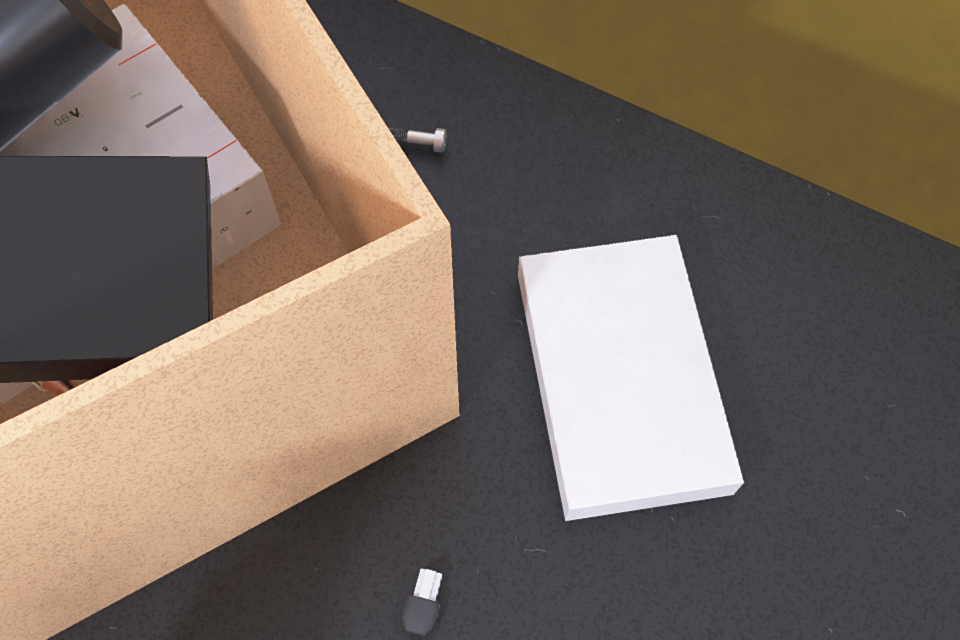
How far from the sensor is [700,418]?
1.852 feet

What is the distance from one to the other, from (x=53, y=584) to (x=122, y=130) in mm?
261

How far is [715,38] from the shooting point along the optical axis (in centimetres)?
94.4

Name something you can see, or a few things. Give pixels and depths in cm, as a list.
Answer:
- box (626, 378): 57.4 cm

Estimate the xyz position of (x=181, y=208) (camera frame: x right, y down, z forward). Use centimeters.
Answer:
(-14.4, -5.4, 49.5)

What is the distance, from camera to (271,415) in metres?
0.45

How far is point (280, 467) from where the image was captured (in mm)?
512

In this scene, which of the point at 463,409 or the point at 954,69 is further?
the point at 954,69

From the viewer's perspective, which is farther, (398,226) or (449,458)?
(449,458)

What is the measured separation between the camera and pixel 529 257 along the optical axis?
606 mm

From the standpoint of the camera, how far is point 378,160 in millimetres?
417

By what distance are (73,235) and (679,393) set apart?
325 mm

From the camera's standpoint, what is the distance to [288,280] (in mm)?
626

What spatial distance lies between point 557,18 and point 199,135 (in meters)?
0.54

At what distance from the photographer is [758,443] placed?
0.59 metres

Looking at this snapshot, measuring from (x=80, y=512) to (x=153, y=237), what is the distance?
13.3cm

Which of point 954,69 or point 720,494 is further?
point 954,69

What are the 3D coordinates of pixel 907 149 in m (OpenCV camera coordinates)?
(0.390, -0.156, 0.938)
